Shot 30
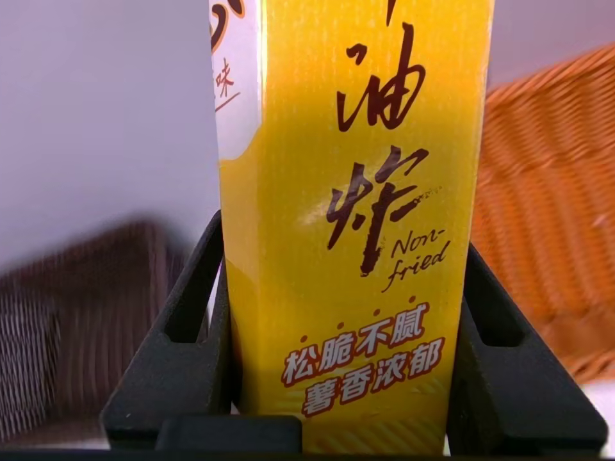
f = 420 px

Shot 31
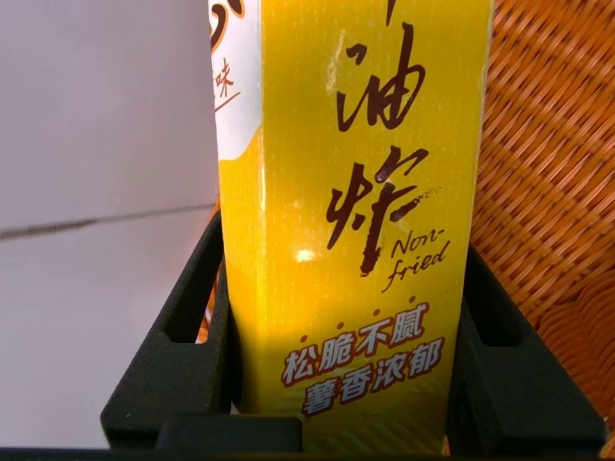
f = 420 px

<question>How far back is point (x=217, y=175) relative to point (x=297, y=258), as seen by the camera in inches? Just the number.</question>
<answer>6</answer>
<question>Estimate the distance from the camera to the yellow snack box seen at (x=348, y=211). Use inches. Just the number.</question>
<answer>3</answer>
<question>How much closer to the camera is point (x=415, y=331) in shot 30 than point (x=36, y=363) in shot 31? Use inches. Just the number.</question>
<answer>6</answer>
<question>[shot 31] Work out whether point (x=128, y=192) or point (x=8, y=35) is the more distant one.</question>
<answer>point (x=128, y=192)</answer>
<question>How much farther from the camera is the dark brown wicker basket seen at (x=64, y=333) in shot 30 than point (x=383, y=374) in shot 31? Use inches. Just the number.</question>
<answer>17</answer>
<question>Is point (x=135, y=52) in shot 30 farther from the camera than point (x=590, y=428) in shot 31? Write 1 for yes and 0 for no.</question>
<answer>1</answer>
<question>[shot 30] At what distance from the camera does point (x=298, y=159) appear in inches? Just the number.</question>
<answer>3</answer>
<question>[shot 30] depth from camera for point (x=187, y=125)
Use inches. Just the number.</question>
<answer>12</answer>
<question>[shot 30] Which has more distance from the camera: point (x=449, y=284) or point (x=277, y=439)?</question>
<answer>point (x=449, y=284)</answer>
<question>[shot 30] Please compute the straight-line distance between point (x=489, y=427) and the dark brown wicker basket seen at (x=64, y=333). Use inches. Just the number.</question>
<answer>23</answer>
